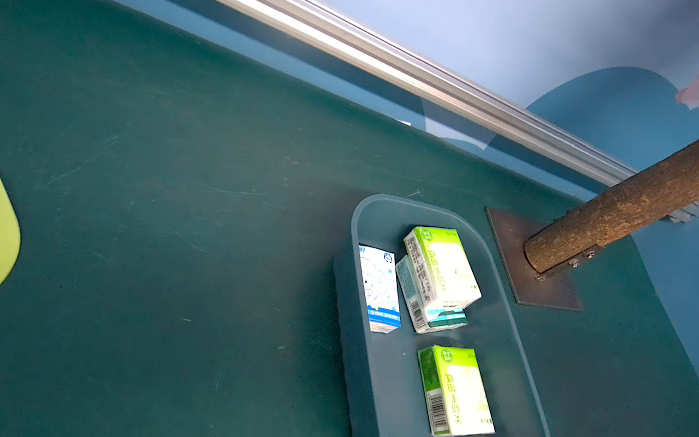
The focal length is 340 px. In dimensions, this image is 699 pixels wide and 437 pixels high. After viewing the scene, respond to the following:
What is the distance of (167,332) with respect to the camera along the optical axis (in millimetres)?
223

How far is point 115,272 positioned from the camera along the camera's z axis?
8.96 inches

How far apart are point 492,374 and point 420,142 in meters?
0.30

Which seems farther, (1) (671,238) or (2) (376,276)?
(1) (671,238)

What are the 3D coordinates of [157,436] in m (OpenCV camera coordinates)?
(-0.121, 0.128, 0.190)

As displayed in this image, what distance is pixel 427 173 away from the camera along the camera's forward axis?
0.46m

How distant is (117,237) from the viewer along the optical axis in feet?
0.79

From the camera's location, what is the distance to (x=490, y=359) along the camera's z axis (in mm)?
312

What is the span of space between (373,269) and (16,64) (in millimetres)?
335

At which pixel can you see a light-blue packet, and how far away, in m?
(378, 289), 0.297 m

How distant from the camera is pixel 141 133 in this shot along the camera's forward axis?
295mm

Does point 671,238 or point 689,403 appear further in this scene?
point 671,238

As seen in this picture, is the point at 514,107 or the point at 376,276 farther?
the point at 514,107

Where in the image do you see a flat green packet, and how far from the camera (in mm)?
(455, 390), 278 mm

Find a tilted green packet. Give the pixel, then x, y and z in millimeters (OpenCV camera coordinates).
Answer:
(441,269), at (83, 46, 307)

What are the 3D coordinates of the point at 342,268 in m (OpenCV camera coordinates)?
(-0.006, 0.042, 0.285)

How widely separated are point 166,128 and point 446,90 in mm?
353

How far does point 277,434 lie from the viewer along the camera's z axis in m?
0.22

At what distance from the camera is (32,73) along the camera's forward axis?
0.912 ft

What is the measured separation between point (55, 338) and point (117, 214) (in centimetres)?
9.2
